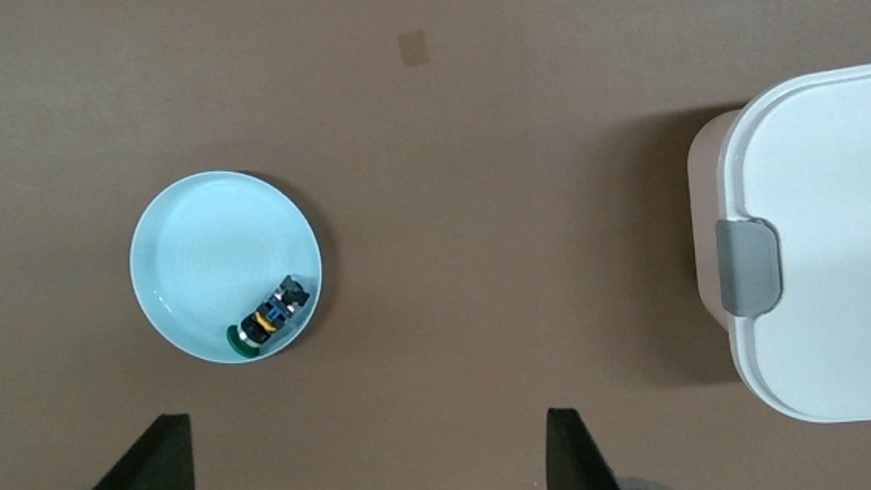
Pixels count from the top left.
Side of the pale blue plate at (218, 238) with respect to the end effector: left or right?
left

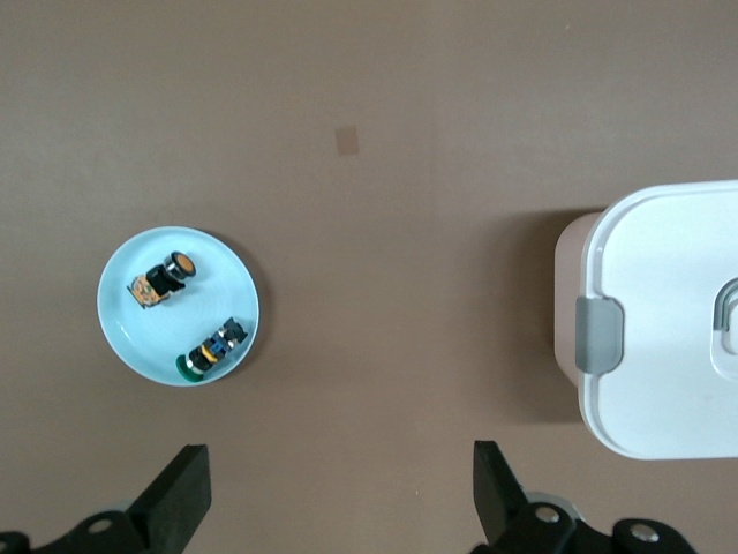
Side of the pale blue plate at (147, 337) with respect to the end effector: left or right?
left

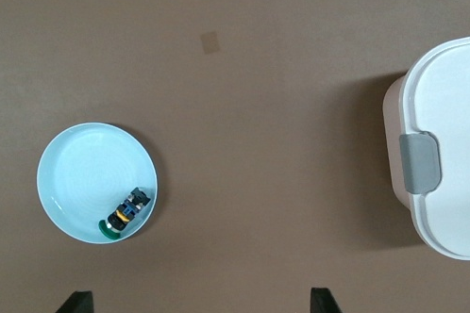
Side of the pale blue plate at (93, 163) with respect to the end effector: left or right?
left

